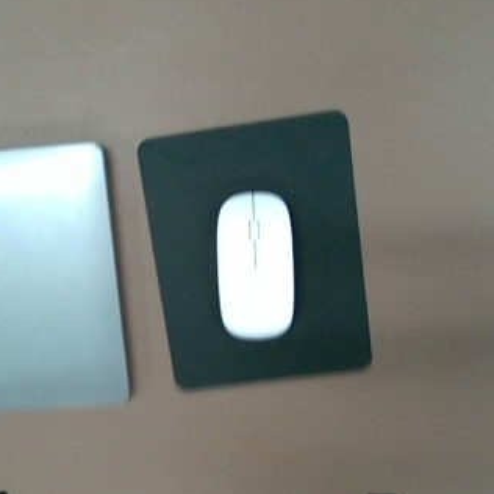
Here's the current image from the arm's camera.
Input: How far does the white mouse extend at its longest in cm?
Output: Roughly 11.6 cm.
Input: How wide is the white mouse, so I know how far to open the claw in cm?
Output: About 5.8 cm.
